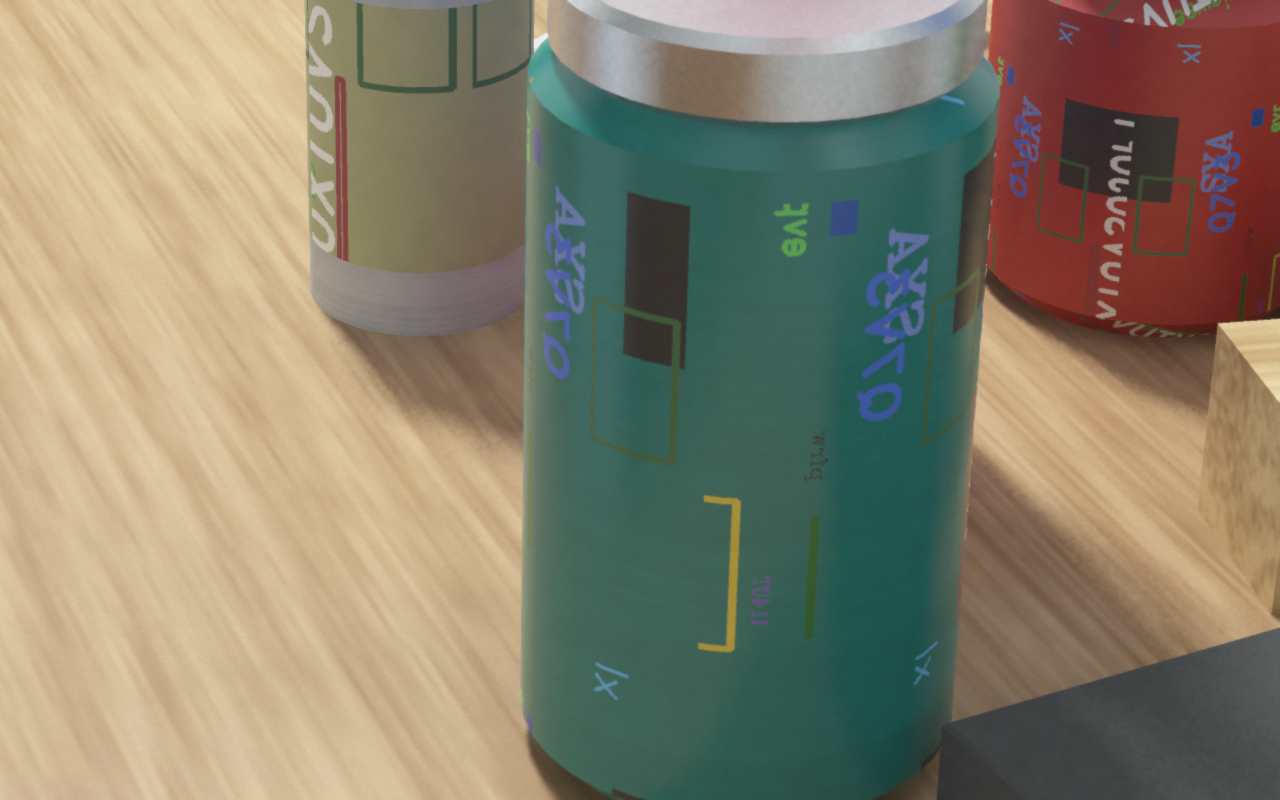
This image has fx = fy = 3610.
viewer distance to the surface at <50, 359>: 765 mm.
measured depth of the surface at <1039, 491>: 724 mm.
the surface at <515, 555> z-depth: 696 mm.
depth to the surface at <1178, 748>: 604 mm.
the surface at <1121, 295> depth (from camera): 777 mm.
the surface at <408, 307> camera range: 776 mm.
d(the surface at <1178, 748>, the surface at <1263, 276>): 201 mm.
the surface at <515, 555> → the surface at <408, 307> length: 97 mm.
